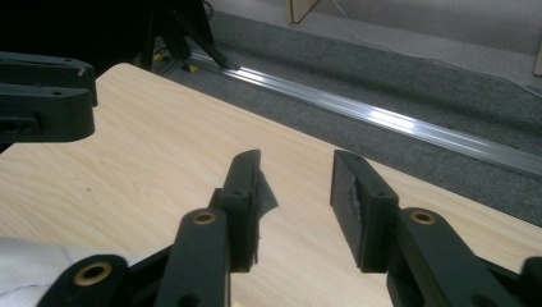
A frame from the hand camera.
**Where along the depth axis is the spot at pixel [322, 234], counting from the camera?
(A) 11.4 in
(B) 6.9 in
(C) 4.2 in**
(A)

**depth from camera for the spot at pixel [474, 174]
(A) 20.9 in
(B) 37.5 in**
(B)

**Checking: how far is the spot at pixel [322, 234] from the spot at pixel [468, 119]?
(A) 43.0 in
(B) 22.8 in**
(A)

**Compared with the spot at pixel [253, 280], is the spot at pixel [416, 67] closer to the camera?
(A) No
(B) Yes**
(A)

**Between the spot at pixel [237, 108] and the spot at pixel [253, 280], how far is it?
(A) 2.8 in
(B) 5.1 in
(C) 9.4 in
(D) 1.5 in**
(C)

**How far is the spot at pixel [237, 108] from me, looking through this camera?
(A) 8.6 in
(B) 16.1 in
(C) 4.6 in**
(B)

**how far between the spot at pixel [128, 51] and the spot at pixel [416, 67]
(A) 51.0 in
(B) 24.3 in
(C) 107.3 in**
(A)

